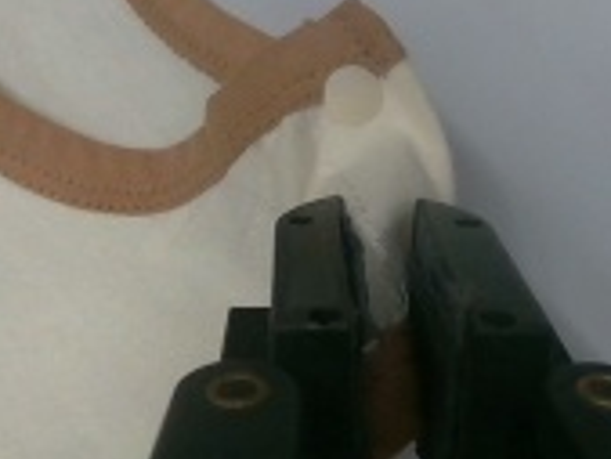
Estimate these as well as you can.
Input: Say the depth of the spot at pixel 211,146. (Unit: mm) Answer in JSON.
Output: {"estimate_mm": 130}
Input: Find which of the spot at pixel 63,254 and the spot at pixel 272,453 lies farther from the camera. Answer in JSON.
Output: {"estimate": "spot at pixel 63,254"}
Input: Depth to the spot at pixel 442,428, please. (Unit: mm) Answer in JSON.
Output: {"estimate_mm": 80}
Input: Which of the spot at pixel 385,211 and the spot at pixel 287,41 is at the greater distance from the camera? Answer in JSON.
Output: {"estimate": "spot at pixel 287,41"}
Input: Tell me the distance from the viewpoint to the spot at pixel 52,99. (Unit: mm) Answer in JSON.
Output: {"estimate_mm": 149}
